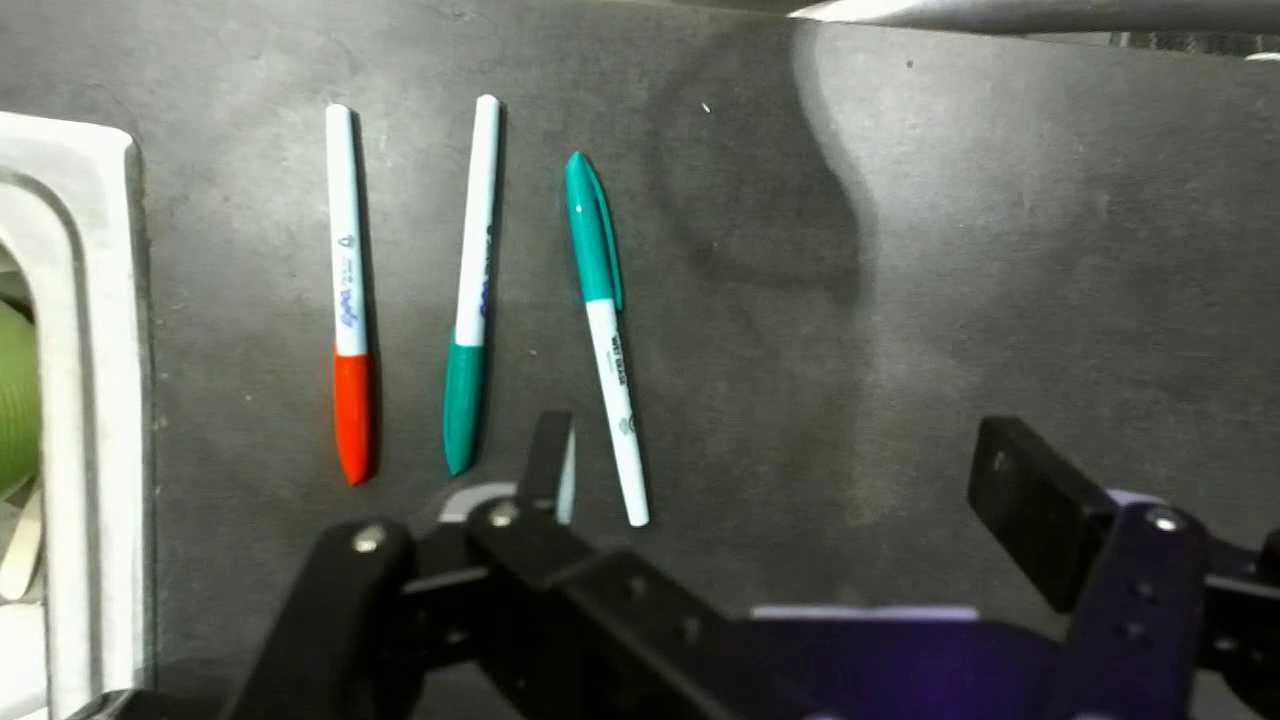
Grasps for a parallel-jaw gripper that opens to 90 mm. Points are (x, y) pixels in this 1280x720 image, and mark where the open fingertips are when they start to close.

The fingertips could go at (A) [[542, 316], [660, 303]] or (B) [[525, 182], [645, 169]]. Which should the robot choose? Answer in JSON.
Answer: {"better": "A", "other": "slips"}

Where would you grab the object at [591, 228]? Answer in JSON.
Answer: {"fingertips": [[568, 350], [649, 339]]}

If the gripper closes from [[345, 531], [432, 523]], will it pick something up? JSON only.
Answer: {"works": false, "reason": "misses"}

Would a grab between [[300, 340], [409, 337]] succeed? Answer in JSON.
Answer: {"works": true}

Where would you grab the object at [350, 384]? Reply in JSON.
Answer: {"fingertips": [[315, 301], [395, 303]]}

